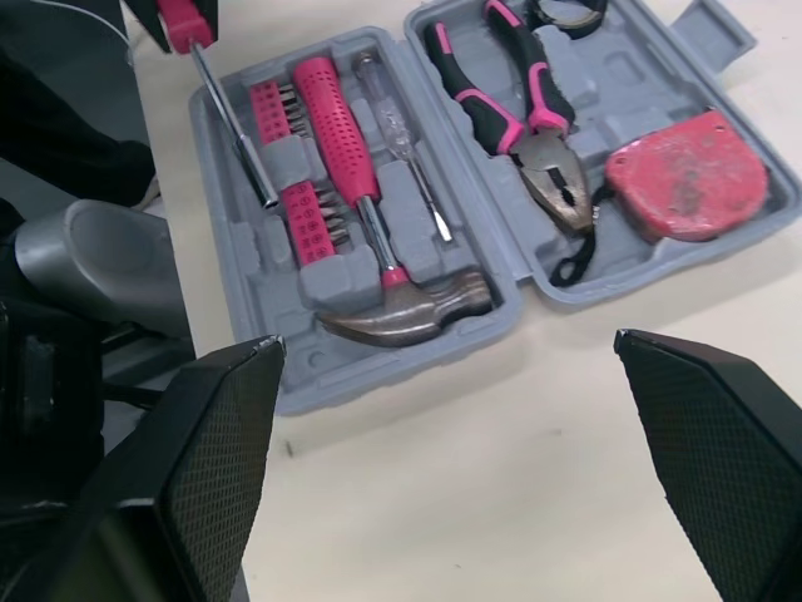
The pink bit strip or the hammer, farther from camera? pink bit strip
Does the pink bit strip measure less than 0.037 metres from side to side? yes
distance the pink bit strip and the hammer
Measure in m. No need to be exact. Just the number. 0.09
